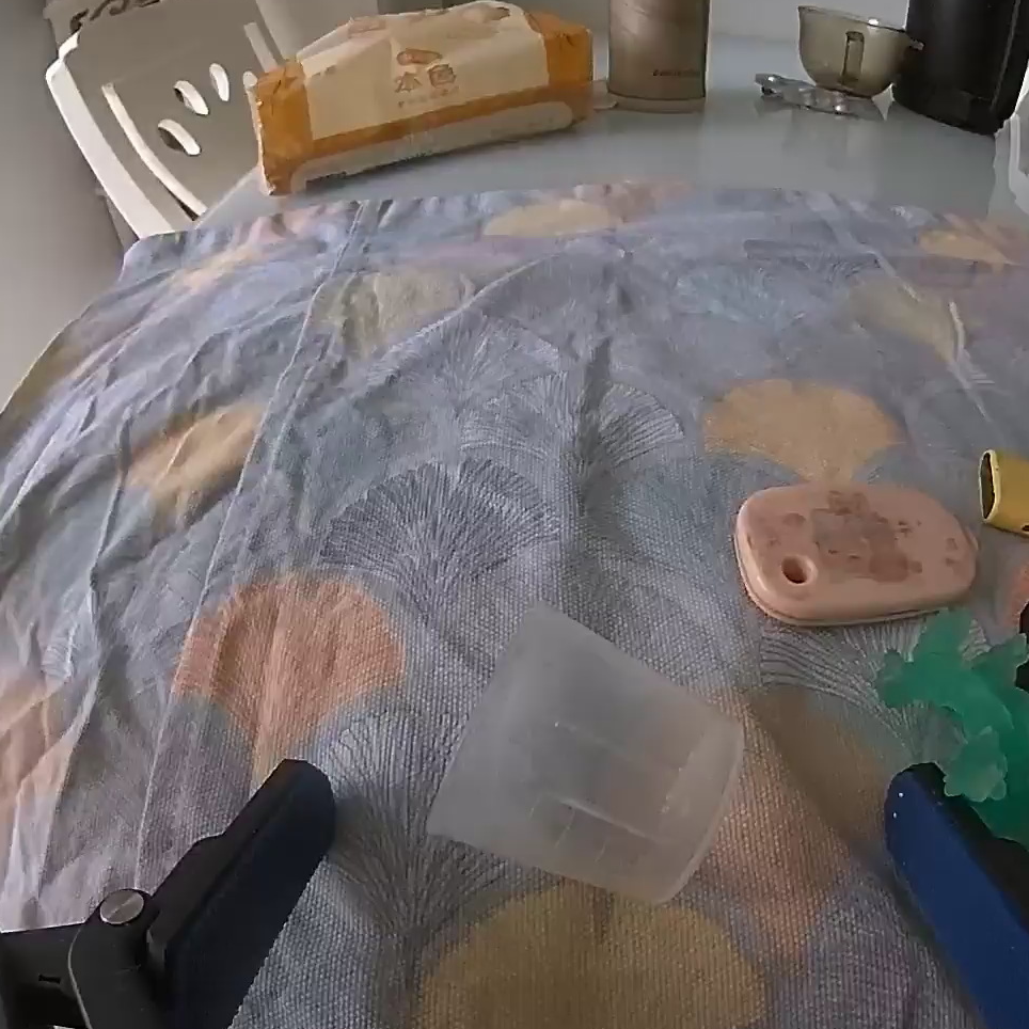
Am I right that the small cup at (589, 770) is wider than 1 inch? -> yes
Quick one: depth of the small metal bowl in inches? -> 15.8 inches
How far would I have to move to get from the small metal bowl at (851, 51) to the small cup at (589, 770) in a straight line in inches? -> 24.1 inches
